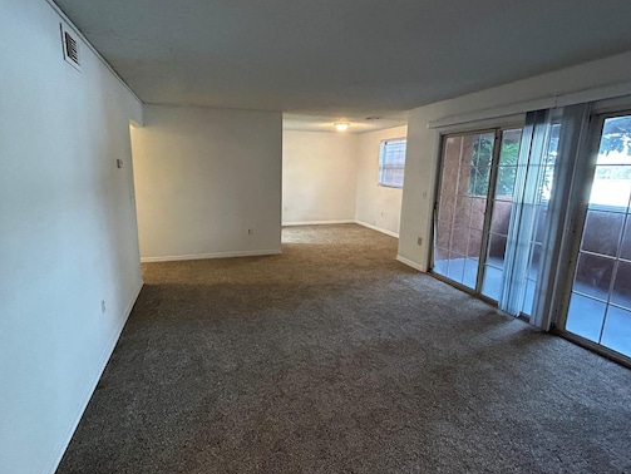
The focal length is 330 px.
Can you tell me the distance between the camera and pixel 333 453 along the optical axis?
181 centimetres

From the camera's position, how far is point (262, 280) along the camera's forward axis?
442cm

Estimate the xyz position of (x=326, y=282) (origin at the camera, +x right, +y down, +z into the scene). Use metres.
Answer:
(0.13, 0.59, 4.39)

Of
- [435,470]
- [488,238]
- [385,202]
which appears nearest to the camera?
[435,470]

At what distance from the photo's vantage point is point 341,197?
345 inches

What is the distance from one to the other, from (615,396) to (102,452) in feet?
10.6

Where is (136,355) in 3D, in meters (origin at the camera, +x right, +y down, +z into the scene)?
(-1.45, 0.95, 2.63)

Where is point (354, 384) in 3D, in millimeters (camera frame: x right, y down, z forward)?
(263, 1030, 2389)

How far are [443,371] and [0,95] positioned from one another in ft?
9.88

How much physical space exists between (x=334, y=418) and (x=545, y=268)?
2.45 meters

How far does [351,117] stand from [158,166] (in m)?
3.27

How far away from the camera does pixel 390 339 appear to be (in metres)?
3.02

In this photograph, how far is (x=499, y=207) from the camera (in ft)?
12.4

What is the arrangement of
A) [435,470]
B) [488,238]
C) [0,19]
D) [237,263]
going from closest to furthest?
[0,19] → [435,470] → [488,238] → [237,263]

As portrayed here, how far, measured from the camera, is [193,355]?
2.66 meters

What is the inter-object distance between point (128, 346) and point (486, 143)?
13.9 feet

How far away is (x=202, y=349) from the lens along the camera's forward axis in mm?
2755

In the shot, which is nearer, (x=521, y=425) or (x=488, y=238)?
(x=521, y=425)

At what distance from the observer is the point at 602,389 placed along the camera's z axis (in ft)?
8.13

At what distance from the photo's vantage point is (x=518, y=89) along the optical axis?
11.1 feet

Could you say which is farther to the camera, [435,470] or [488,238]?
[488,238]

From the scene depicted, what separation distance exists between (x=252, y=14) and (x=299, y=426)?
7.85 ft
